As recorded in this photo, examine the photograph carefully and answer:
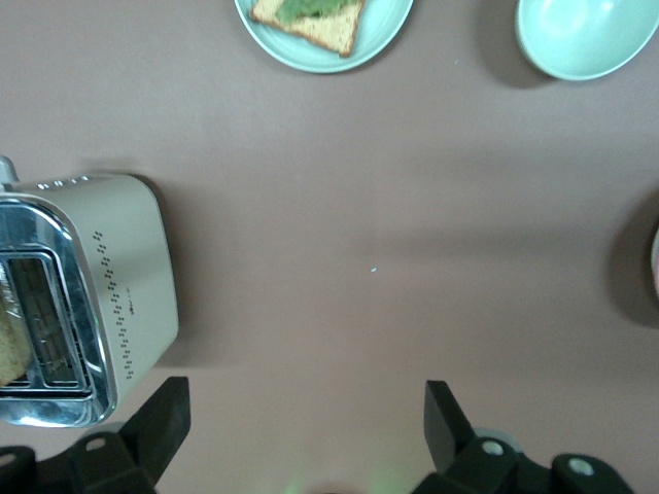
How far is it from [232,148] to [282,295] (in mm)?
204

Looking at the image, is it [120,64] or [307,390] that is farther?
[307,390]

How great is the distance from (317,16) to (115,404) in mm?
464

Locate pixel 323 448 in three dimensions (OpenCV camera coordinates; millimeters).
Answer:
(-14, 309, 623)

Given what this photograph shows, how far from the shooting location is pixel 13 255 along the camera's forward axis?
14.22 inches

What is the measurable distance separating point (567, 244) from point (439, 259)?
0.162 meters

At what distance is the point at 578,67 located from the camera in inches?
16.50

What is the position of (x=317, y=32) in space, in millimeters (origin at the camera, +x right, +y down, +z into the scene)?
(-16, -235, 425)

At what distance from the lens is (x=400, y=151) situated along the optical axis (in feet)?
1.579

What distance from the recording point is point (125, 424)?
4.63 inches

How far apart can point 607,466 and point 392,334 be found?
464mm

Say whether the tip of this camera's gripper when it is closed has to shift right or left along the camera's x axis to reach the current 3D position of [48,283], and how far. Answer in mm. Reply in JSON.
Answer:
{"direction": "left", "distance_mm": 255}

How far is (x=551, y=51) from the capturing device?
42.4 centimetres

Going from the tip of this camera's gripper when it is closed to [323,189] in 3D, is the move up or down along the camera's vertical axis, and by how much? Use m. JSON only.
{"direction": "up", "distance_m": 0.139}

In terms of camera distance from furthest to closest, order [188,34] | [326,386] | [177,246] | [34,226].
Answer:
1. [326,386]
2. [177,246]
3. [188,34]
4. [34,226]

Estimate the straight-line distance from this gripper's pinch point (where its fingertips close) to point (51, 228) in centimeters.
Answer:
31.5

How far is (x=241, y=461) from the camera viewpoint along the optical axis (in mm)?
641

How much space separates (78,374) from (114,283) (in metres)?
0.100

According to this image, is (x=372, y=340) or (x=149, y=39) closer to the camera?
(x=149, y=39)

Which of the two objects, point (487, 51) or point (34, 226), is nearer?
point (34, 226)

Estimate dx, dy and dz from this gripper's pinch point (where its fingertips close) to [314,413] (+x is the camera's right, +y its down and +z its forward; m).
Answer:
(-0.017, 0.183, 0.439)

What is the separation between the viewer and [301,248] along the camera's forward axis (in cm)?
52.6

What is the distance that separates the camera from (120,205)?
43.5cm

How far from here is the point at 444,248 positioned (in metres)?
0.514

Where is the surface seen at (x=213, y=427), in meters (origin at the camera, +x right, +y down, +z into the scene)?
(-0.187, 0.278, 0.625)

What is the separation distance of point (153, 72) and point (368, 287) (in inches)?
14.74

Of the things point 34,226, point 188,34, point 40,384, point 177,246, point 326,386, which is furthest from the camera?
point 326,386
